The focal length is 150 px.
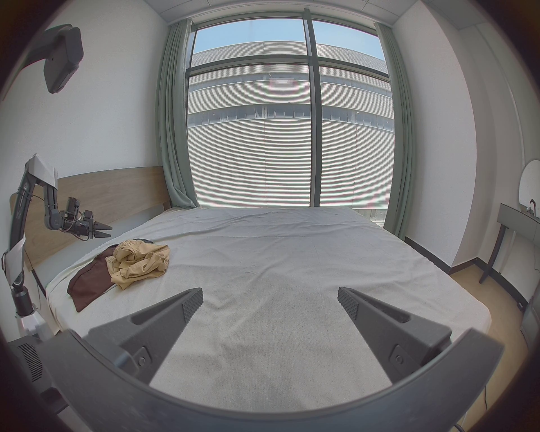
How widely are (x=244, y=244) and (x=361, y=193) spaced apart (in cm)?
136.6

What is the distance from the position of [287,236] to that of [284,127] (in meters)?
1.154

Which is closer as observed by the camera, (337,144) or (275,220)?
(275,220)

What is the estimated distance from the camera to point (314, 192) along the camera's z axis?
4.706 ft

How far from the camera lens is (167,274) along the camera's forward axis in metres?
0.484

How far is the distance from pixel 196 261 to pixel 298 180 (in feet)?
4.163

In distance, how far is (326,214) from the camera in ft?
3.851

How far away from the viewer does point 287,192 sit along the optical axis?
155.4 centimetres

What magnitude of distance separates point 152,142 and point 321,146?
5.837 feet

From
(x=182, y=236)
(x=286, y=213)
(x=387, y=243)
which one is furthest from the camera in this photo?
(x=286, y=213)

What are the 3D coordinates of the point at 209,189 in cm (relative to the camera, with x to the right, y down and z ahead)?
(-65.6, -28.7, 150.7)

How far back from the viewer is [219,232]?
2.840 feet

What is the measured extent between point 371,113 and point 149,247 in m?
2.115

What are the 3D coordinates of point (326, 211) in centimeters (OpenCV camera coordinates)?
(51.2, -4.0, 125.6)

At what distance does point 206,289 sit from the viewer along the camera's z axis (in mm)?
433

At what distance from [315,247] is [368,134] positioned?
1397mm

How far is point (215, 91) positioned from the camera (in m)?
1.205

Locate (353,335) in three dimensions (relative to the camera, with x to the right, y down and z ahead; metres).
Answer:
(0.198, 0.284, 0.254)

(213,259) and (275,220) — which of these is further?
(275,220)

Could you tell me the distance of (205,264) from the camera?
22.07 inches

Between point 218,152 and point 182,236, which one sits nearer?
point 182,236

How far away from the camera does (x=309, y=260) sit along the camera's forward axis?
1.916 feet

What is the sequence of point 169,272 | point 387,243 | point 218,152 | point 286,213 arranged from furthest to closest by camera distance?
point 218,152
point 286,213
point 387,243
point 169,272
